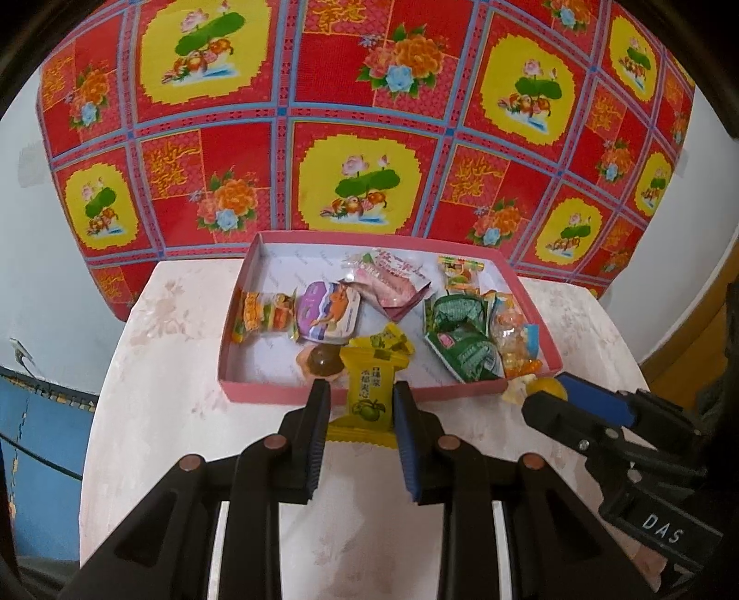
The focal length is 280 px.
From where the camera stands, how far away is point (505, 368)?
218 mm

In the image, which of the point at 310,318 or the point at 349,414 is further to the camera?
the point at 310,318

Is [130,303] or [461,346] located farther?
[130,303]

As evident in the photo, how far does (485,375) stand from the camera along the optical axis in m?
0.20

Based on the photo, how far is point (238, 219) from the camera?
0.837ft

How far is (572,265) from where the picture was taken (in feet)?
1.12

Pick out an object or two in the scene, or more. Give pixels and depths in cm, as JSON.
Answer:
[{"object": "brown jelly cup", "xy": [320, 362], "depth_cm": 20.2}, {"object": "pink tray", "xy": [276, 394], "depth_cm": 17.3}, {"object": "yellow snack packet", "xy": [369, 392], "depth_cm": 11.6}, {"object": "pale marbled table", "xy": [151, 415], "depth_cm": 15.7}]

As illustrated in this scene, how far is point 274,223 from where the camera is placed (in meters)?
0.27

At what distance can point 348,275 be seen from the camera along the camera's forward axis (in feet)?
0.80

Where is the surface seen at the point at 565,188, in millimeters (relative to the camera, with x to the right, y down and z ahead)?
(249, -151, 245)

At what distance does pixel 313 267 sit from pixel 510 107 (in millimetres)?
261

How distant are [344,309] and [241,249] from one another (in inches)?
5.65

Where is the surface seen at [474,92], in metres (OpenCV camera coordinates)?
(0.102, -0.196, 0.175)

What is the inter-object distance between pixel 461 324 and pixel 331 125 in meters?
0.20

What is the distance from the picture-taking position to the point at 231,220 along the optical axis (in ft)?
0.83

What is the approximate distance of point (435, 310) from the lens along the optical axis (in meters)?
0.23

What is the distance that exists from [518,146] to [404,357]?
252mm

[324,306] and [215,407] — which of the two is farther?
[324,306]
